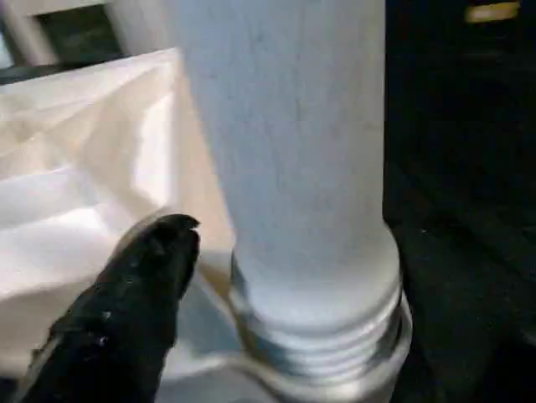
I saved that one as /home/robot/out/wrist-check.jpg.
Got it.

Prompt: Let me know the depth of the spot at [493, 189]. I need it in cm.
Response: The distance from the camera to the spot at [493, 189] is 18.0 cm.

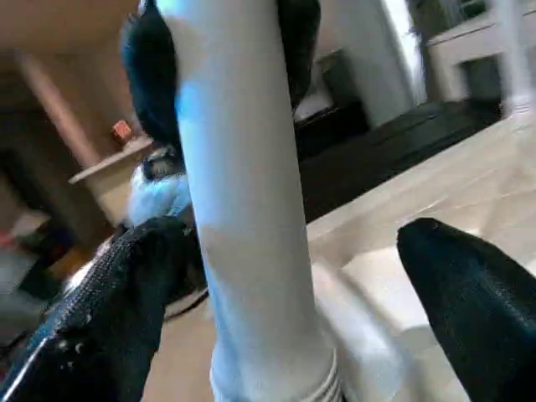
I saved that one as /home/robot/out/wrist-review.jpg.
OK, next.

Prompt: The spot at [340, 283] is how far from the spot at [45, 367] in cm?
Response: The straight-line distance between the spot at [45, 367] and the spot at [340, 283] is 32.5 cm.

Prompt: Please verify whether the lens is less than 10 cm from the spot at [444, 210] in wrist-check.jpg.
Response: nope

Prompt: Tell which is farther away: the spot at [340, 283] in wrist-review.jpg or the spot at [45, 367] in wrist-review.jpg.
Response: Of the pair the spot at [340, 283] in wrist-review.jpg and the spot at [45, 367] in wrist-review.jpg, the one farther out is the spot at [340, 283] in wrist-review.jpg.

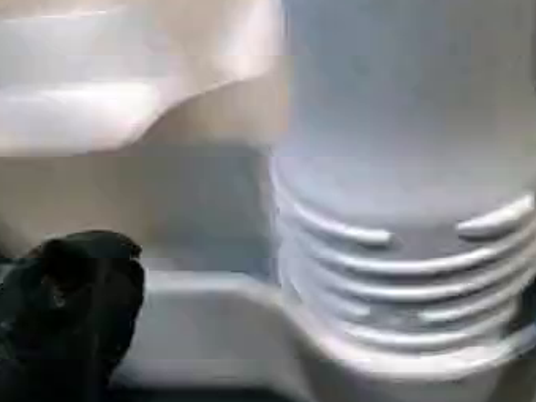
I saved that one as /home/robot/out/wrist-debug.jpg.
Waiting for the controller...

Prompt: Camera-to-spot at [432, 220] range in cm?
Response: The z-distance from the camera to the spot at [432, 220] is 9.2 cm.

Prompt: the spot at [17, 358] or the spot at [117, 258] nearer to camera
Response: Looking at the spot at [17, 358] and the spot at [117, 258], what sits nearer the lens is the spot at [17, 358].

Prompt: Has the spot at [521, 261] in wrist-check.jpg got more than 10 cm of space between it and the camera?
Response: yep

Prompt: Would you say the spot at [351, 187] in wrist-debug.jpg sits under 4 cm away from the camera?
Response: nope

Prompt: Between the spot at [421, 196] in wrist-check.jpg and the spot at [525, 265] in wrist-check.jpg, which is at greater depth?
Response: Of the pair the spot at [421, 196] in wrist-check.jpg and the spot at [525, 265] in wrist-check.jpg, the one farther out is the spot at [421, 196] in wrist-check.jpg.

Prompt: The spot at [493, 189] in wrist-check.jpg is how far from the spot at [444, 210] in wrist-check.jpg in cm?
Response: The distance from the spot at [444, 210] in wrist-check.jpg to the spot at [493, 189] in wrist-check.jpg is 3.4 cm.

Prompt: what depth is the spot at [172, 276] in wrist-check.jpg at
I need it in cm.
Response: Looking through the camera, the spot at [172, 276] in wrist-check.jpg is about 7.2 cm away.

